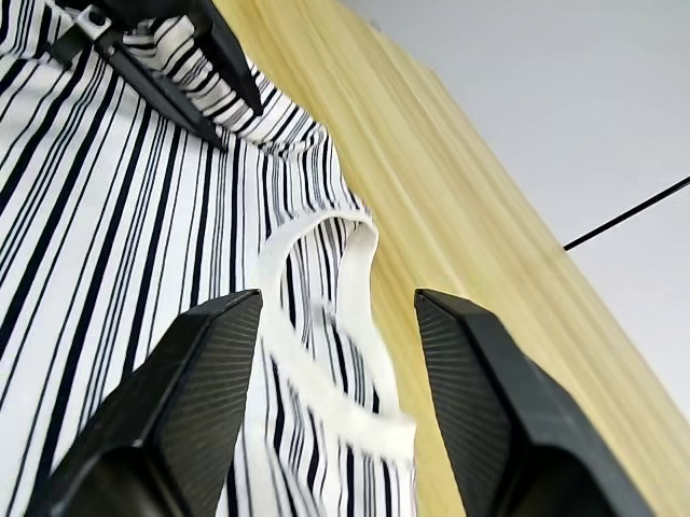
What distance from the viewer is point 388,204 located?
357 mm

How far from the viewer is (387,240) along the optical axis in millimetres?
313

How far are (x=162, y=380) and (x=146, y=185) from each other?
0.518ft

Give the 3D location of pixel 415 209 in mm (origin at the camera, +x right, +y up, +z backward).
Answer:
(86, 81, -392)

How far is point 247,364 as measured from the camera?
0.093 meters

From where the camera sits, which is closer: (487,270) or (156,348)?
(156,348)

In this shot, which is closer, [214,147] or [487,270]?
[214,147]

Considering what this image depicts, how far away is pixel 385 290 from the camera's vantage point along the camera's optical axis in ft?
0.872

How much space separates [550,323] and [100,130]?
0.530 metres

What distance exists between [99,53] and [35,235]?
12.3cm

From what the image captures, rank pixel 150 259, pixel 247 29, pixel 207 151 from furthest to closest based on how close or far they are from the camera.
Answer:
pixel 247 29
pixel 207 151
pixel 150 259

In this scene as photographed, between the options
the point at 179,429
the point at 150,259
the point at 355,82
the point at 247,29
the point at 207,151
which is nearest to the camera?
the point at 179,429

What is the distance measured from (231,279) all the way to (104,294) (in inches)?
2.29

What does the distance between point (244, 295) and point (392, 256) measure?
224 mm

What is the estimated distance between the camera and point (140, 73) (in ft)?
0.645

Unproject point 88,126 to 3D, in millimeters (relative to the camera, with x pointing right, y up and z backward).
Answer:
(-136, 80, -174)

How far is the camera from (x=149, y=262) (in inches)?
6.21

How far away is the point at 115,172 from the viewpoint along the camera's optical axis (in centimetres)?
17.2

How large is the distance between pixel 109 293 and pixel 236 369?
0.092 meters

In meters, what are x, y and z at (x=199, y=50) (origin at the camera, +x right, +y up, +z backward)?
(-0.087, 0.138, -0.199)

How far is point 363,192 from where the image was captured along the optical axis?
337mm

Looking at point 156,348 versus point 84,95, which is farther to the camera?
point 84,95

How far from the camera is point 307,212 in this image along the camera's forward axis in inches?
9.98
